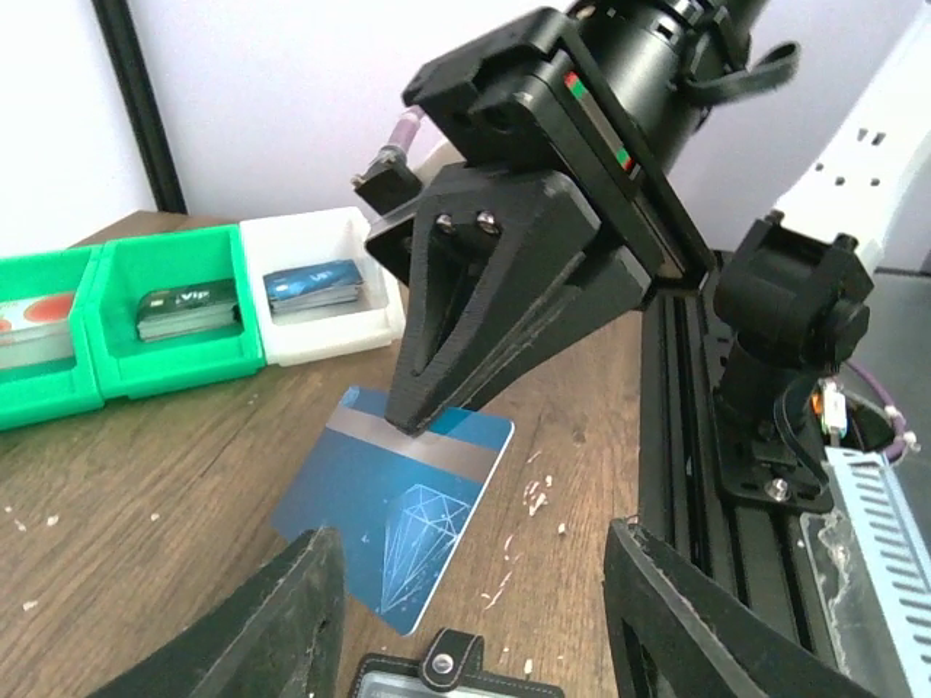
Input: Calculate the gripper-frame translation, excluding approach, that aligns the gripper with the card holder seen at (451,669). (in mm) A rough figure will do. Answer in a sentence.
Output: Lining the jaws up with the card holder seen at (451,669) requires a translation of 10mm left and 176mm down.
Input: How far must you still advance to be level with the card holder seen at (451,669) in mm? A rough figure will do. Answer in a sentence.
Output: The along-axis distance from the fingertips to the card holder seen at (451,669) works out to 108mm.
